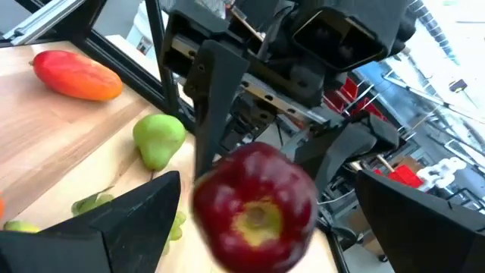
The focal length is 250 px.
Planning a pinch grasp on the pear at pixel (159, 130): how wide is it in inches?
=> 2.7 in.
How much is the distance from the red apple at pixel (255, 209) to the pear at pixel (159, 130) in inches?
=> 11.2 in.
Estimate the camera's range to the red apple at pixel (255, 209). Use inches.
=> 3.9 in.
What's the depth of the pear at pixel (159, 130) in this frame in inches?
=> 13.9 in.
